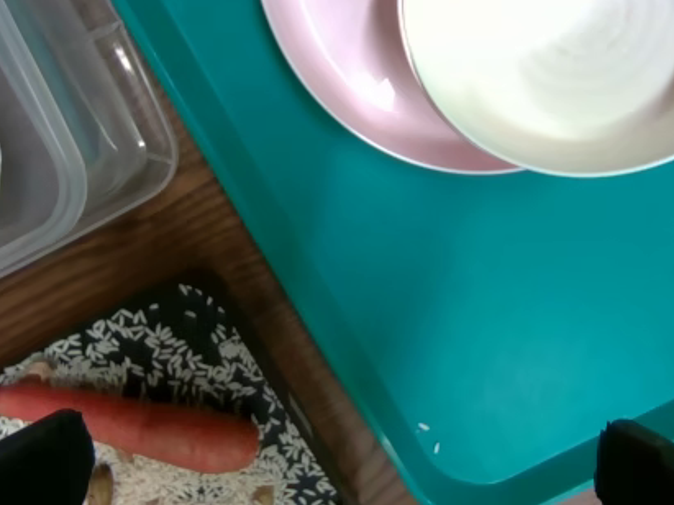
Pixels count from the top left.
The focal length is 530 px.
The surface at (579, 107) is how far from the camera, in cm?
22.3 cm
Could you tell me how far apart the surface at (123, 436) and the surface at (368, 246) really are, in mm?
143 mm
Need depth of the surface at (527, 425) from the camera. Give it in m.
0.279 m
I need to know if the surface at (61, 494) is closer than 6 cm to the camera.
No
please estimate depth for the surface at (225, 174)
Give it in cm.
23.0 cm
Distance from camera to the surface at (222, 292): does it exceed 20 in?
No
